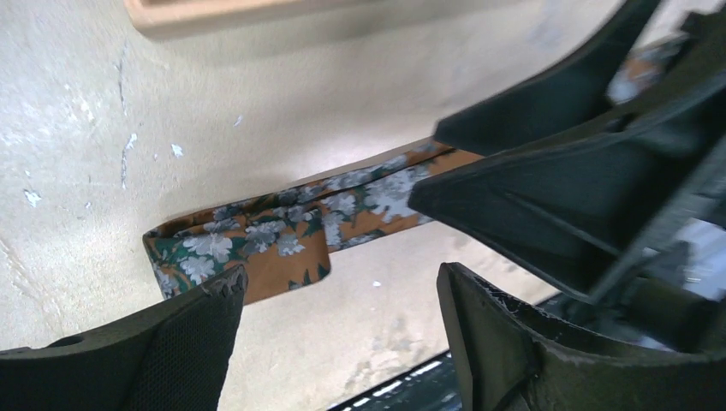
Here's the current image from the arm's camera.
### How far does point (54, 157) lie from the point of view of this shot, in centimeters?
18.2

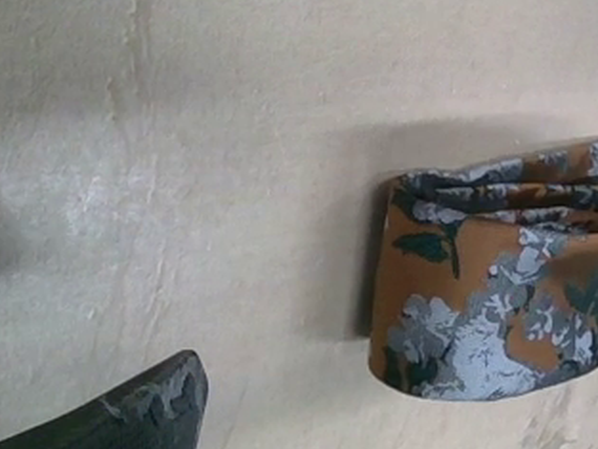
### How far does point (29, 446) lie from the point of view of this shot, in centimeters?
10.7

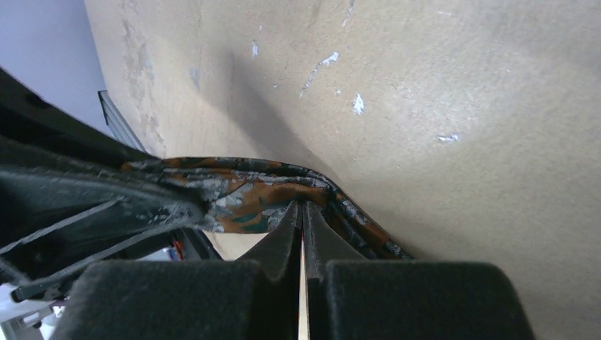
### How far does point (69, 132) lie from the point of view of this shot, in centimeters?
13.1

